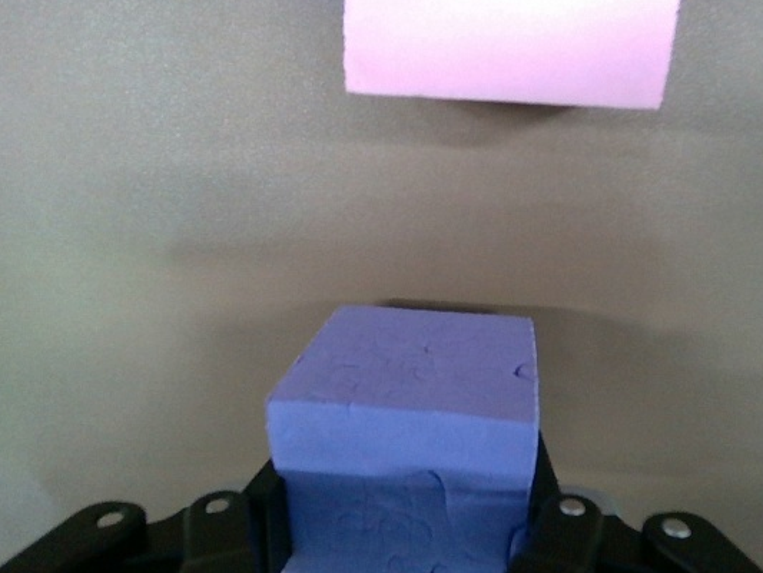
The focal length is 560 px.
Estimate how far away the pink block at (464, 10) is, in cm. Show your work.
Real span ≈ 6.1 cm
Edge pixels: (345, 10), (677, 10)
Span in pixels = 677 - 345 = 332 px
Depth = focal length · real span / span in pixels = 560 · 6.1 / 332 = 10.3 cm
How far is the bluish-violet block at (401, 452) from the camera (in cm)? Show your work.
Real span ≈ 5.8 cm
Edge pixels: (271, 452), (536, 452)
Span in pixels = 536 - 271 = 265 px
Depth = focal length · real span / span in pixels = 560 · 5.8 / 265 = 12.3 cm
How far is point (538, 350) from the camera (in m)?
0.196
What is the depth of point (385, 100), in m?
0.167
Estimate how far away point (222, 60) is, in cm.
16.7
